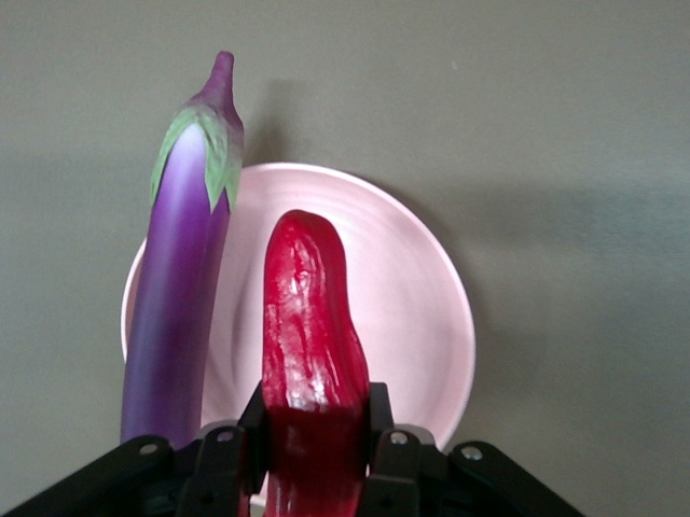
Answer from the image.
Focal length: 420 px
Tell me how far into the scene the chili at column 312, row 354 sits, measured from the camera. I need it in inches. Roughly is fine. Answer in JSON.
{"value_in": 5}
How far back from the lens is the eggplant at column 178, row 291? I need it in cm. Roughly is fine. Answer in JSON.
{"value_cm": 19}
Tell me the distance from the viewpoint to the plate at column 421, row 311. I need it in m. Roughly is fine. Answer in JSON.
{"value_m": 0.23}
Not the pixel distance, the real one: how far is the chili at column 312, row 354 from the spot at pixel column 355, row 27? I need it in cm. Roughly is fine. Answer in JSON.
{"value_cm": 18}
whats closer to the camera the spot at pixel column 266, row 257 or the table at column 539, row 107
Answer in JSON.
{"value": "spot at pixel column 266, row 257"}
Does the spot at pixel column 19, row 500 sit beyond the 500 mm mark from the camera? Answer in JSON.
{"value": false}
